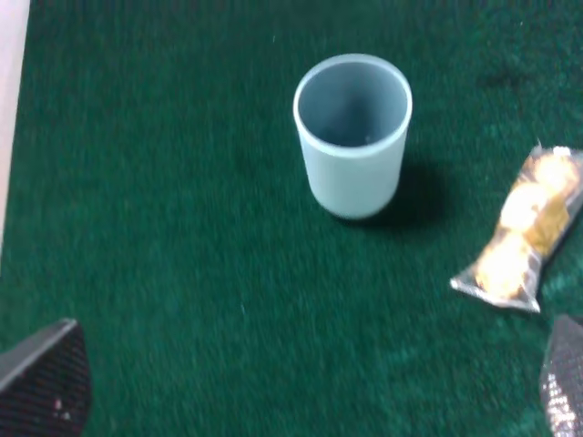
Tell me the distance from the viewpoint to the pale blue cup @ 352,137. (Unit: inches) I'd estimate 16.5 in.
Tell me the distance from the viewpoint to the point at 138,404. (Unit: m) It's 0.378 m away.
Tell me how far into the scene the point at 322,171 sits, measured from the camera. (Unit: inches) That's 13.9 in.
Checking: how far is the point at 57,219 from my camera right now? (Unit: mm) Around 444 mm.
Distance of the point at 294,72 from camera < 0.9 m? yes
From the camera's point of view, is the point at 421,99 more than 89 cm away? no
